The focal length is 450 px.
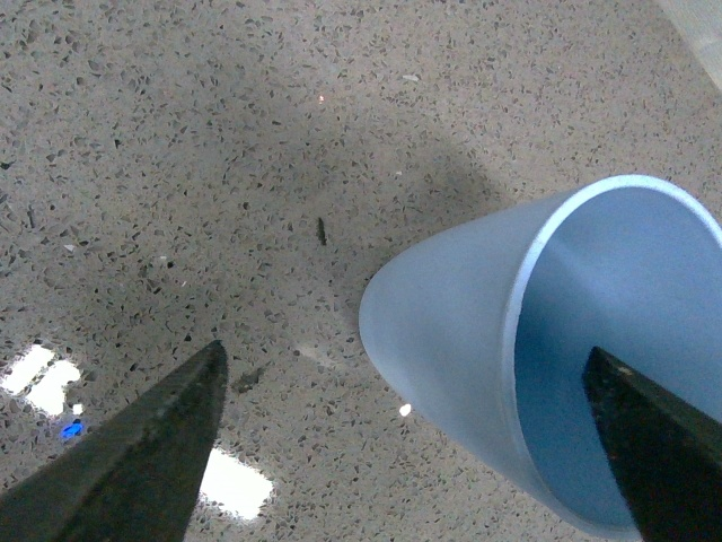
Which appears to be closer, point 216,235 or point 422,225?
point 216,235

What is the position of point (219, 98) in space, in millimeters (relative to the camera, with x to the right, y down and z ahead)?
(-51, -65, 164)

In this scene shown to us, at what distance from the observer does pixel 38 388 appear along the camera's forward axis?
0.455ft

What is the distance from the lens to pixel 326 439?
0.18 metres

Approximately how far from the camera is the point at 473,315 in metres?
0.09

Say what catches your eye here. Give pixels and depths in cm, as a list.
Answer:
- cup (485, 339): 8.6 cm

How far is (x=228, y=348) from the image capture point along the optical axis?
162mm

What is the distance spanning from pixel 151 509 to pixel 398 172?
0.507 feet

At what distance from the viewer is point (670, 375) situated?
0.407 feet

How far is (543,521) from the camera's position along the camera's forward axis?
0.22 meters

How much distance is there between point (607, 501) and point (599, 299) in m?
0.07

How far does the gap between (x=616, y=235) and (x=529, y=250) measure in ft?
0.18

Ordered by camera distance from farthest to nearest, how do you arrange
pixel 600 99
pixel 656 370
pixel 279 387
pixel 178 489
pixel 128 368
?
pixel 600 99, pixel 279 387, pixel 128 368, pixel 656 370, pixel 178 489

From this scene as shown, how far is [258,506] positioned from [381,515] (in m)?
0.05

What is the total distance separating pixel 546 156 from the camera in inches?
8.91

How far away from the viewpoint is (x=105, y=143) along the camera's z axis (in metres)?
0.15

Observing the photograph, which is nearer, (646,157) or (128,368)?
(128,368)

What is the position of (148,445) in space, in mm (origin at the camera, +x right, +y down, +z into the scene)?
(-32, 26, 68)
